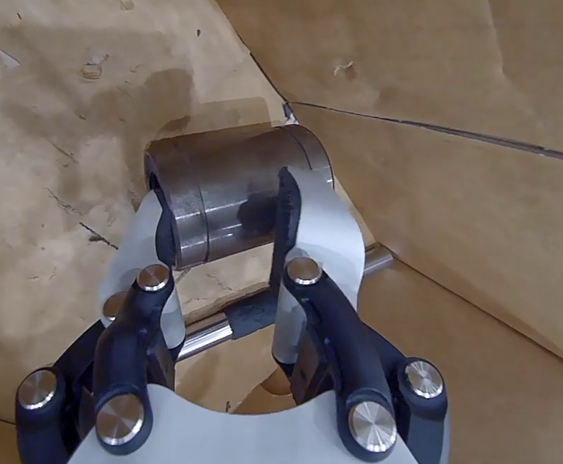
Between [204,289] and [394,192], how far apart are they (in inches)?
4.41

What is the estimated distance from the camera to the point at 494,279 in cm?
16.1

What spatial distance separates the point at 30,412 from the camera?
0.213ft

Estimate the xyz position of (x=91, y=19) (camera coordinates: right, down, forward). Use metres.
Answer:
(-0.071, -0.078, 0.112)

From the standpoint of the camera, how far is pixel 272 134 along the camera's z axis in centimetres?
15.0

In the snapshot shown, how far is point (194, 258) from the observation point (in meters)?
0.133

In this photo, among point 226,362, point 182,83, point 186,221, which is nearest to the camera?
point 186,221

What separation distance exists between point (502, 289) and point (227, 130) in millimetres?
146

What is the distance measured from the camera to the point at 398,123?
0.117 metres

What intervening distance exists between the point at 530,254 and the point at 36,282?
196 mm

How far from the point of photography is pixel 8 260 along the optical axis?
0.134 metres

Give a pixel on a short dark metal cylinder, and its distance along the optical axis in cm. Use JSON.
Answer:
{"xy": [232, 164], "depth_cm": 13.5}

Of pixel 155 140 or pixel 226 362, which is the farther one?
pixel 226 362

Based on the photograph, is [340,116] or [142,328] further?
[340,116]

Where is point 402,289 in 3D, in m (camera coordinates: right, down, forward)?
(0.077, 0.038, 0.235)

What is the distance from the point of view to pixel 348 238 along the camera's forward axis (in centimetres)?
9.6

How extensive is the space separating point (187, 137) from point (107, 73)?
3.9 centimetres

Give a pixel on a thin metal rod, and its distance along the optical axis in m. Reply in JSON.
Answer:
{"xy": [206, 336], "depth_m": 0.188}

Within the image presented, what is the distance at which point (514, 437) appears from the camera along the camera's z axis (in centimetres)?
16.9
